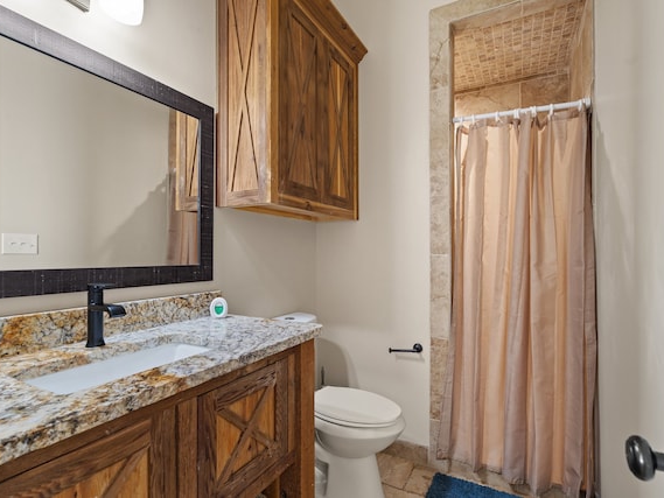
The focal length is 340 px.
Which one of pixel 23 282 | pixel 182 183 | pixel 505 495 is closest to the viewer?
pixel 23 282

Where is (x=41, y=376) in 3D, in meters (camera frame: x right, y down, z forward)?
(-0.72, 0.32, 0.86)

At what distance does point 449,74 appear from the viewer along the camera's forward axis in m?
1.91

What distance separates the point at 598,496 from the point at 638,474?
5.35ft

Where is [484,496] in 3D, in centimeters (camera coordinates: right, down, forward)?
(77, 124, 168)

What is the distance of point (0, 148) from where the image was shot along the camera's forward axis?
956mm

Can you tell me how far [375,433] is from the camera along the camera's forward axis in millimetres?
1460

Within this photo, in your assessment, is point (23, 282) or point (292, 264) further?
point (292, 264)

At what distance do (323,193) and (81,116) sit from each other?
1.04 meters

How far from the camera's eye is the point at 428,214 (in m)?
1.94

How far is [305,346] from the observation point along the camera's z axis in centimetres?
118

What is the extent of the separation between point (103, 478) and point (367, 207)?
1777 millimetres

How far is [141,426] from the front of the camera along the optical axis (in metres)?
0.71

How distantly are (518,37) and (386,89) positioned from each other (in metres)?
1.03

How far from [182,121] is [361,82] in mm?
1235

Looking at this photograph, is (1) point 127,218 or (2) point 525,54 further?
(2) point 525,54

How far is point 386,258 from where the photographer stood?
2.08 meters

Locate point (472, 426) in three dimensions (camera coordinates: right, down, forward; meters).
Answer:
(0.75, 0.95, 1.79)

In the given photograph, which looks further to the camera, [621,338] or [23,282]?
[621,338]

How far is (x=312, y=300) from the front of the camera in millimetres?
2291

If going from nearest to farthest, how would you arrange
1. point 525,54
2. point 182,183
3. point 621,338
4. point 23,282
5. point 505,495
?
point 23,282
point 621,338
point 182,183
point 505,495
point 525,54

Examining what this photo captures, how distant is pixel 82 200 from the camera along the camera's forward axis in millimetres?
1140

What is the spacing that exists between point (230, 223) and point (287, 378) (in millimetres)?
839
